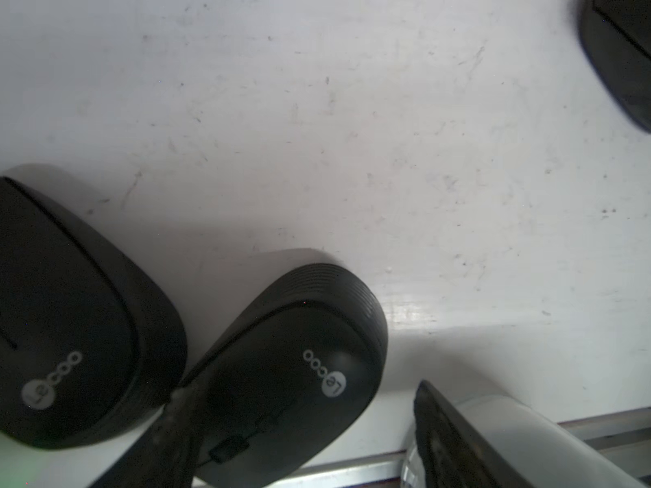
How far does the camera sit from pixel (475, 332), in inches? 5.8 inches
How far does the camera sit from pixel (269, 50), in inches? 4.4 inches
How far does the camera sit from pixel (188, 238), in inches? 4.4 inches
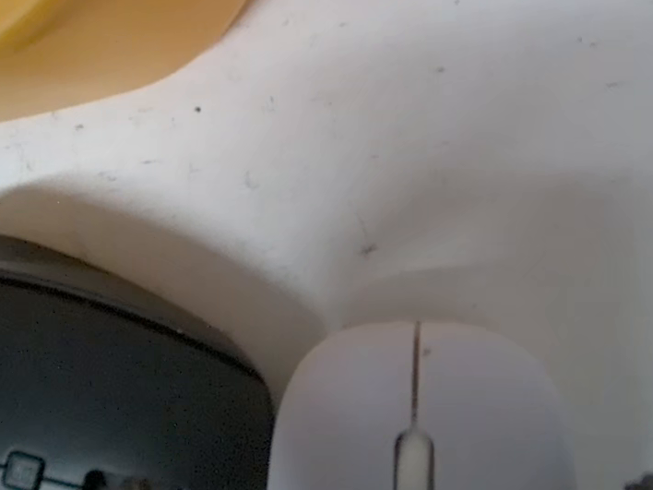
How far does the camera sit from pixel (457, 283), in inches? 5.0 inches
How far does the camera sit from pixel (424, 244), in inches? 5.1 inches
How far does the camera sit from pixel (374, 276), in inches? 5.2 inches
